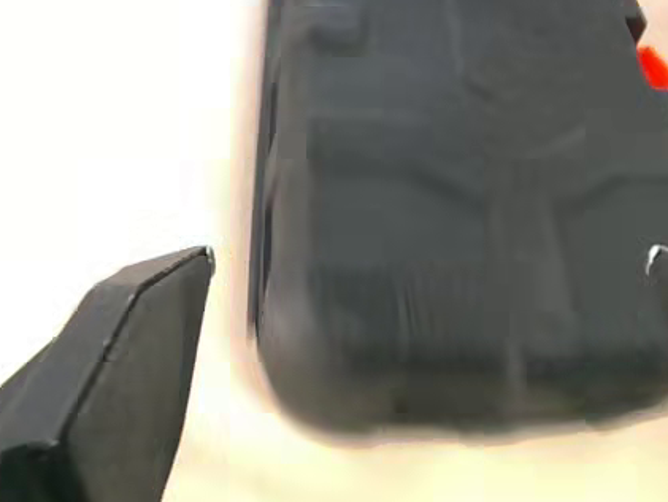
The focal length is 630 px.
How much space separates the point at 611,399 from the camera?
0.154 meters

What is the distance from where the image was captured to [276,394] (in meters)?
0.164

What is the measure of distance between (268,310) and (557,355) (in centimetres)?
7.2

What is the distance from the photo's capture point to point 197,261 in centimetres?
9.5

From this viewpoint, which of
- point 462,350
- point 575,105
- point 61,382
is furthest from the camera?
point 575,105

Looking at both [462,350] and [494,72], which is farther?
[494,72]

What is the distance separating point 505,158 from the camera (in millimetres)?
175

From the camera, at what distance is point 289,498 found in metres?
0.160

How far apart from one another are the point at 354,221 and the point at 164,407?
0.089 meters

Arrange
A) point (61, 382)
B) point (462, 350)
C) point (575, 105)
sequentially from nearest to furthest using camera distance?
point (61, 382) → point (462, 350) → point (575, 105)

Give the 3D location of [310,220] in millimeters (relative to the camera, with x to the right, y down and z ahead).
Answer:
(-6, -8, 160)

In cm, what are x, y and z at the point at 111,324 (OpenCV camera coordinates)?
(-2.4, 0.8, 7.0)

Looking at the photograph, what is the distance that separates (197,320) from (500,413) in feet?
0.302

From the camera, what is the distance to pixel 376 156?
0.555 ft

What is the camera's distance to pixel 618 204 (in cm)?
17.3

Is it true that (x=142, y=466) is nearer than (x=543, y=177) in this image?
Yes

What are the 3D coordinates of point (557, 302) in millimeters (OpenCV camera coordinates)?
(57, 13, 157)

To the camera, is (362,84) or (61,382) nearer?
(61,382)

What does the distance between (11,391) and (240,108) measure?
14.7cm

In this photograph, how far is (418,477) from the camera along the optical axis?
0.547ft

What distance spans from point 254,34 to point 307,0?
0.083 ft

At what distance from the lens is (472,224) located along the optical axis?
0.164m
